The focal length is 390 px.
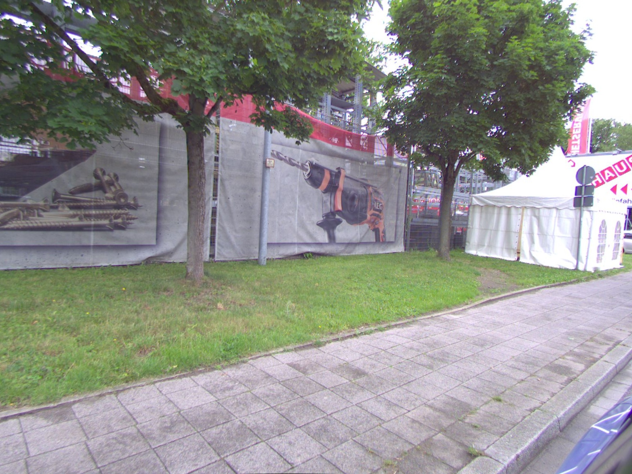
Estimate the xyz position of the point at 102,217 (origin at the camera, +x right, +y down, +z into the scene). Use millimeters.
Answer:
(-4206, -381, 7475)

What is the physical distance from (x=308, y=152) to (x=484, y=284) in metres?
5.58

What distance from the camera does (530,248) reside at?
47.3ft

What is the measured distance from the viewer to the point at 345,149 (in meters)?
12.2

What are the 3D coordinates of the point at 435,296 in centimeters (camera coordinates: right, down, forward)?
(209, 102, 709)

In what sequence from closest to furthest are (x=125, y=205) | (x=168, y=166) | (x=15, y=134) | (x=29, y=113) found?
(x=15, y=134) < (x=29, y=113) < (x=125, y=205) < (x=168, y=166)

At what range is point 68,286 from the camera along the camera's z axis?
5.51 meters

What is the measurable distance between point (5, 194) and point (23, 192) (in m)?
0.26

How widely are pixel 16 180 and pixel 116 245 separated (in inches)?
80.0

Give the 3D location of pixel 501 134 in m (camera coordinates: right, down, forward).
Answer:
(5.08, -2.71, 11.14)

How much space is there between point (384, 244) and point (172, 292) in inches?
367

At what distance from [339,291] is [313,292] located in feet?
1.68

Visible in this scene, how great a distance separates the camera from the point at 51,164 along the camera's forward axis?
676 centimetres

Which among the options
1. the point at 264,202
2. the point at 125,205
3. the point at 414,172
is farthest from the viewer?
the point at 414,172

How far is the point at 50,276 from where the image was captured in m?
6.08

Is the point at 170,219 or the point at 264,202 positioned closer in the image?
the point at 170,219

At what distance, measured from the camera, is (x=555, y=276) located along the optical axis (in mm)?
10833

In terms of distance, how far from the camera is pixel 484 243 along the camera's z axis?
15596mm

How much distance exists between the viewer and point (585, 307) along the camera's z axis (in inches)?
297

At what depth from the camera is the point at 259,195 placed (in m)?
10.0

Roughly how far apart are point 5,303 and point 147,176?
4133mm

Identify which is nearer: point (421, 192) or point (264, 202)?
point (264, 202)
